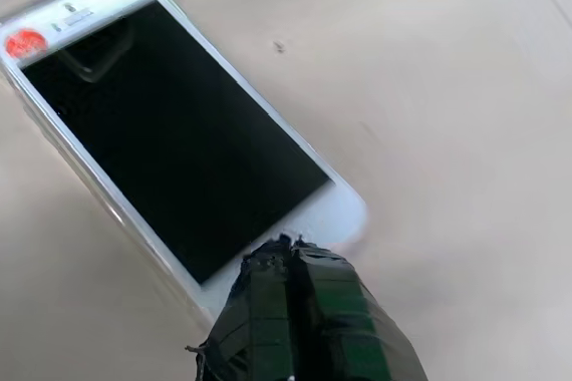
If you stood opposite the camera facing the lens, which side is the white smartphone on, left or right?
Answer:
right
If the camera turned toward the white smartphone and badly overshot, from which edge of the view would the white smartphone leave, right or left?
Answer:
right
